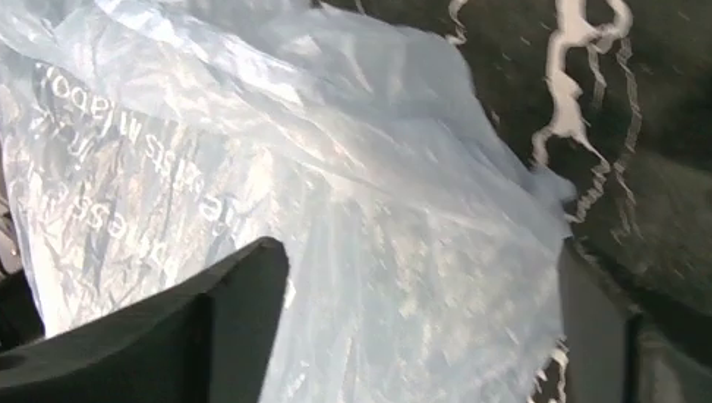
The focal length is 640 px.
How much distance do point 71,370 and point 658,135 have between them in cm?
14.4

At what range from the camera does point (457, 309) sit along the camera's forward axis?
205 mm

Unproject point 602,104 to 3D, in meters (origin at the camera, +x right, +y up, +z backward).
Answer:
(0.068, 0.027, -0.167)

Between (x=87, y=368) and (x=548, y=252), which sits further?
(x=548, y=252)

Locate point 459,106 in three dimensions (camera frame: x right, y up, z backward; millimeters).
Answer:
(32, 29, -193)

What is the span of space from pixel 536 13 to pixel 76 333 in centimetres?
13.3

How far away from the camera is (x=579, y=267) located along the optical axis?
130 mm

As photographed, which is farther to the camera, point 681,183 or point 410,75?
point 410,75

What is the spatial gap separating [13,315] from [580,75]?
0.54 meters

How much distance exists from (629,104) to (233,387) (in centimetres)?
11.9

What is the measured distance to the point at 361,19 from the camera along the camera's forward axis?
204 millimetres

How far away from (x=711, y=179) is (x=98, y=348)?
14.5 cm

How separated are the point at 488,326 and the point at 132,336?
0.438 feet

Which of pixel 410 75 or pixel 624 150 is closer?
pixel 624 150

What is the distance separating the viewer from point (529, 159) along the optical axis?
194 mm

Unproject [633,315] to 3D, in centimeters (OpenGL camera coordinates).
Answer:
(4.3, -1.8, -9.3)

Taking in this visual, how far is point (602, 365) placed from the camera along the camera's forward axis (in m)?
0.11

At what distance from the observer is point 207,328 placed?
112 millimetres

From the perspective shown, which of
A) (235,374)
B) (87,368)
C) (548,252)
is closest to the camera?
(87,368)

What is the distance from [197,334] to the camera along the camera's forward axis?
0.357 ft

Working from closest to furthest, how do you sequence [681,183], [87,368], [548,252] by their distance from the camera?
1. [87,368]
2. [681,183]
3. [548,252]

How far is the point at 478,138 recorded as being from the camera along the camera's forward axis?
19.2 cm

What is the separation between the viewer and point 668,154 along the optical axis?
16.0 cm
